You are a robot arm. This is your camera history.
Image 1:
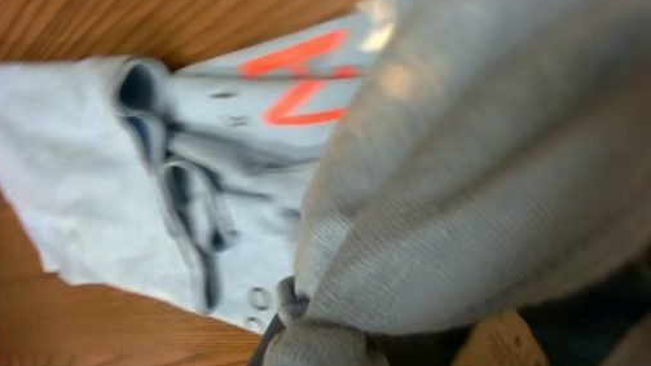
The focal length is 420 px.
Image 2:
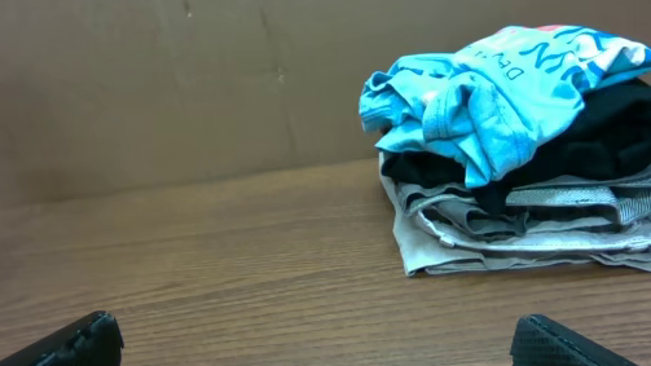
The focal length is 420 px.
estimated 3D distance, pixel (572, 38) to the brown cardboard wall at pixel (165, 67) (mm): 504
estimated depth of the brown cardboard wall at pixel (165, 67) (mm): 595
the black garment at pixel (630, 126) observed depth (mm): 321
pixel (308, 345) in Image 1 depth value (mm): 72
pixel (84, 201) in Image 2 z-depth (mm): 683
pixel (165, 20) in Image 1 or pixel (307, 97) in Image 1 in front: pixel (307, 97) in Image 1
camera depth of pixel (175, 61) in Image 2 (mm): 591
